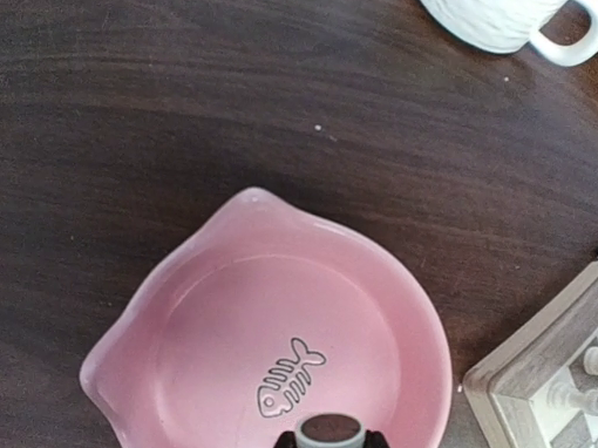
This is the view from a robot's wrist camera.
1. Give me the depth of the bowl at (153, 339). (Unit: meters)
0.146 m.
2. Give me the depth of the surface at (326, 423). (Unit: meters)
0.084 m.
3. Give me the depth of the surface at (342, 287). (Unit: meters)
0.168 m.
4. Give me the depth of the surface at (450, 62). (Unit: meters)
0.223 m.
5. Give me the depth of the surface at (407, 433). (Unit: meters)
0.141 m.
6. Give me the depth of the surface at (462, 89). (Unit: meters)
0.220 m.
